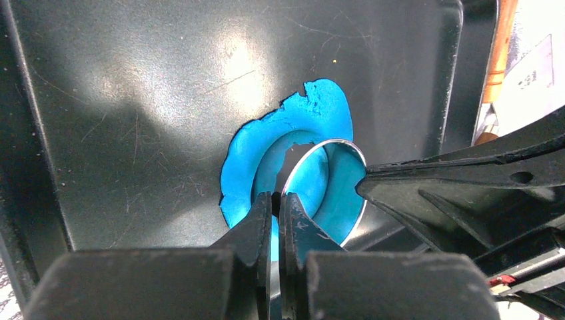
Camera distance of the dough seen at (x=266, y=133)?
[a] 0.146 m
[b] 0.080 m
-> [a] 0.146 m
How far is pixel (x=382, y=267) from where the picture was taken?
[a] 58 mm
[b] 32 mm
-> [b] 32 mm
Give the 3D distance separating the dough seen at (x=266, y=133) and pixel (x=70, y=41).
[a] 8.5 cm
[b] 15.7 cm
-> [a] 8.5 cm
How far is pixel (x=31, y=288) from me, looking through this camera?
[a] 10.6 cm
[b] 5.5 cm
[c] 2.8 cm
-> [a] 10.6 cm
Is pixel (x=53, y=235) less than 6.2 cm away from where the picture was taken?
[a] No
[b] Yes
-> [a] No
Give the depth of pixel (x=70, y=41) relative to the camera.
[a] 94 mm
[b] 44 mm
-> [a] 94 mm
